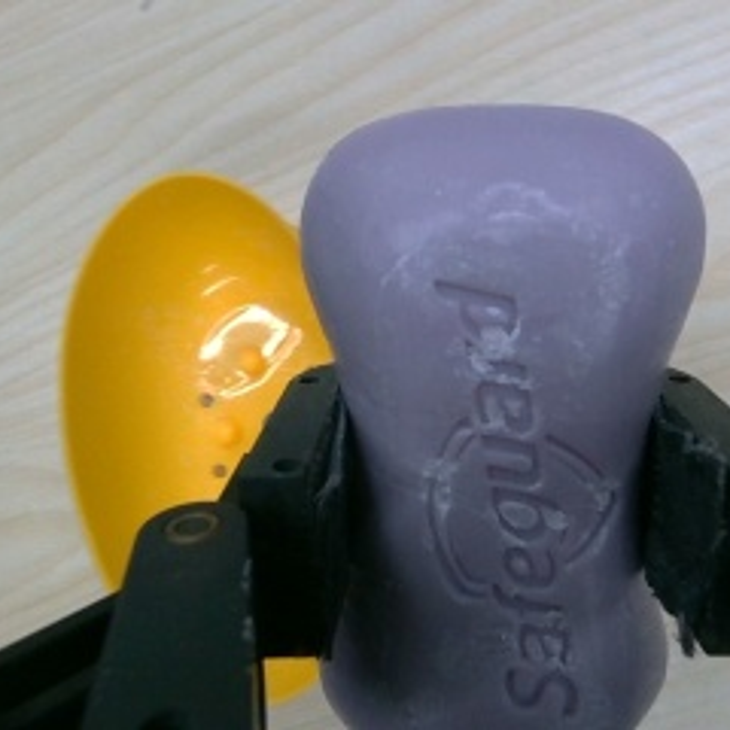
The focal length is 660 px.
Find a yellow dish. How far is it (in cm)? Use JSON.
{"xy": [168, 378], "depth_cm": 18.0}
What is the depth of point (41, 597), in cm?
21.5
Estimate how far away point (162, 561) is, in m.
0.061
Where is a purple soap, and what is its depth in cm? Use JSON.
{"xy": [500, 396], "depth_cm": 6.5}
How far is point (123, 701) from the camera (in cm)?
4.6
